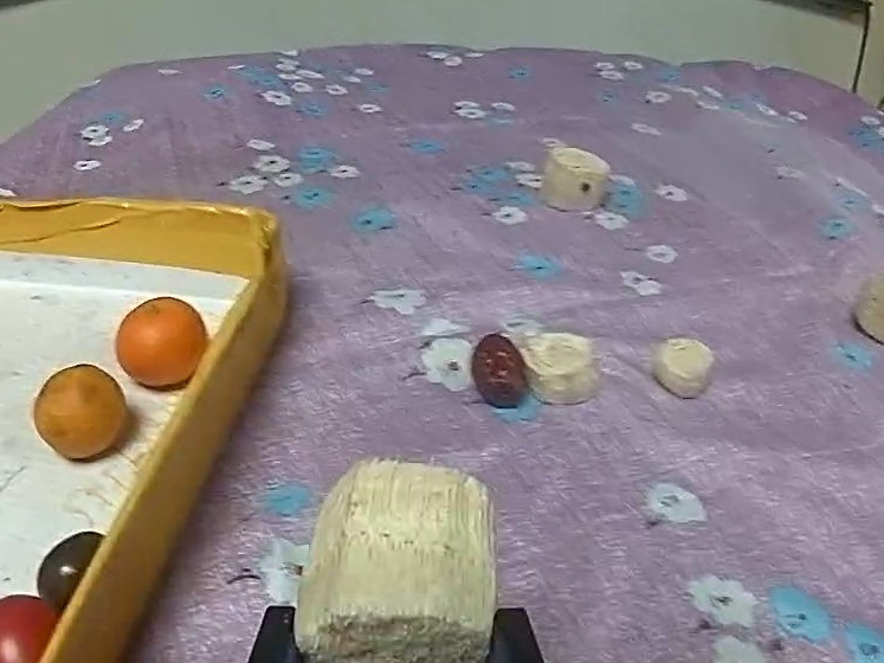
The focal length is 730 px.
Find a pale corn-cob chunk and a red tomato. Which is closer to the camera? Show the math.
Pale corn-cob chunk: pixel (401, 587), depth: about 10.6 cm
Red tomato: pixel (14, 649), depth: about 14.5 cm
Comparison: 10.6 < 14.5
Closer: pale corn-cob chunk
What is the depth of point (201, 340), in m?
0.252
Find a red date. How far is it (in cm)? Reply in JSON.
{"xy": [499, 371], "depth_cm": 24.5}
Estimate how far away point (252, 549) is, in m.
0.199
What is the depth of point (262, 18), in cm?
115.8
